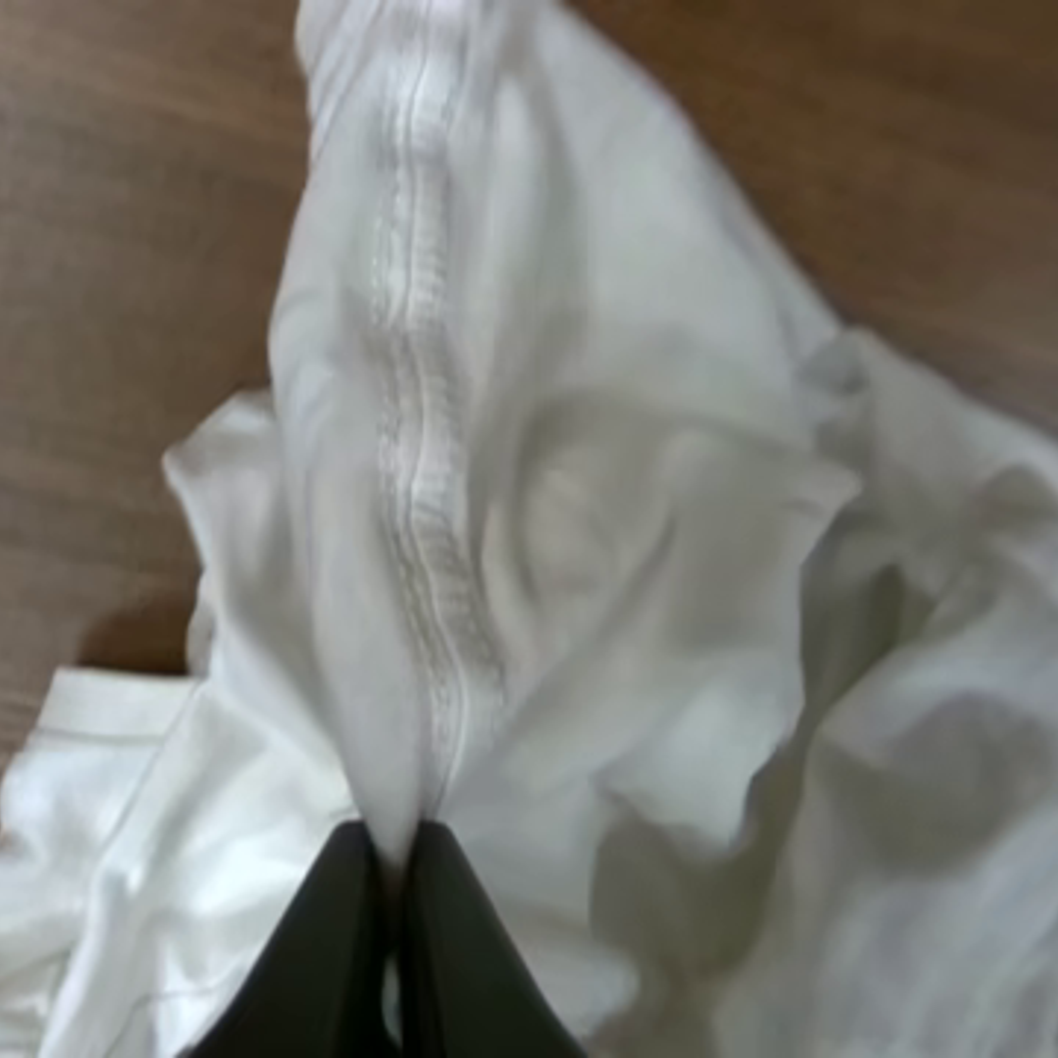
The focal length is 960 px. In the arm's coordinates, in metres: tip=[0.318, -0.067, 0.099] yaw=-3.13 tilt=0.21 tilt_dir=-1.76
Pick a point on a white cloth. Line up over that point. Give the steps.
White cloth: at (630, 545)
Going straight down, the gripper lands at: (374, 557)
Offset right in the picture ≈ 0.051 m
Offset up in the picture ≈ 0.006 m
Picture right, in the arm's axes = (cos(yaw), sin(yaw)) = (cos(-3.13), sin(-3.13)) = (-1.000, -0.012)
Picture up, in the arm's axes = (-sin(yaw), cos(yaw)) = (0.012, -1.000)
Move = offset right × picture right + offset up × picture up = 0.051 × (-1.000, -0.012) + 0.006 × (0.012, -1.000) = (-0.051, -0.007) m
New position = tip + move = (0.318, -0.067) + (-0.051, -0.007) = (0.267, -0.074) m
Length of the move = √((-0.051)² + (-0.007)²) = 0.051 m
Already lined up (within 0.02 m)? 0.051 ≥ 0.02, so no
